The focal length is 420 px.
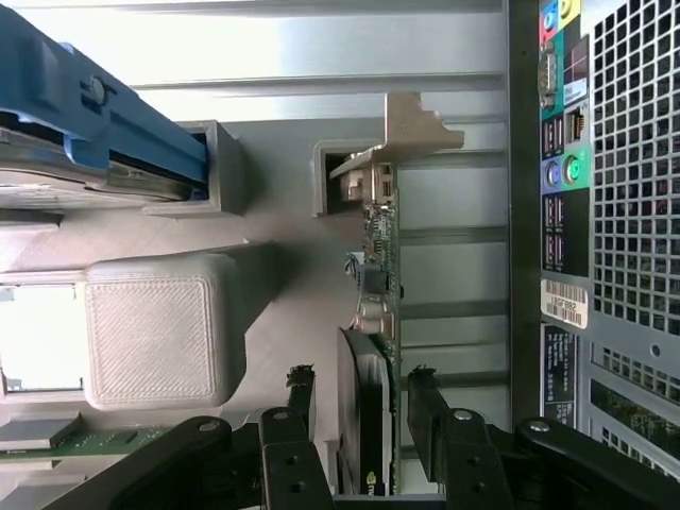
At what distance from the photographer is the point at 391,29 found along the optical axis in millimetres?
212

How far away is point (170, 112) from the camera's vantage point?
216 millimetres

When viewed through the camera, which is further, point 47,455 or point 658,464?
point 47,455

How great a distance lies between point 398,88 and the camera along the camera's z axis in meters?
0.21

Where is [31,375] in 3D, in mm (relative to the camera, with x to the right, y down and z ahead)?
(-150, 56, 202)

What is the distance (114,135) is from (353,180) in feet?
0.27

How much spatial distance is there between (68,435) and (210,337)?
0.19 meters

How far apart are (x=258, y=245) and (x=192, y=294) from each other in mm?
123

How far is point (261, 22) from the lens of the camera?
21.2 centimetres

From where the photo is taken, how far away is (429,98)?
0.22m

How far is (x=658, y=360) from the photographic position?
0.444ft

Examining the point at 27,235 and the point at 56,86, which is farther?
the point at 27,235

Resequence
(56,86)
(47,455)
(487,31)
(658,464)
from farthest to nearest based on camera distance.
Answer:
(487,31) > (47,455) > (658,464) > (56,86)

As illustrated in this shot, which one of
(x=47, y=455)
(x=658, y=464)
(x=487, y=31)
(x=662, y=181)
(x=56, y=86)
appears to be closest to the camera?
(x=56, y=86)

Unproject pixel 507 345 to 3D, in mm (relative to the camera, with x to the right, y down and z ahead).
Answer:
(87, 44, 216)

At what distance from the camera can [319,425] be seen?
0.22 m

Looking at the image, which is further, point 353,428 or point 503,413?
point 503,413

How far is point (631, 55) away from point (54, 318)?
0.26 meters

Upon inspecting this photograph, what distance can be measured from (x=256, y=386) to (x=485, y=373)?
0.12 meters

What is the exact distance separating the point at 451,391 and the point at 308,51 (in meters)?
0.20

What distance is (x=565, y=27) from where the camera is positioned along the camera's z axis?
0.18 meters

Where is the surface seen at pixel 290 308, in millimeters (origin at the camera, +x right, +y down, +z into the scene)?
(-25, 25, 218)

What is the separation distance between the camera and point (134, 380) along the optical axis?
77mm
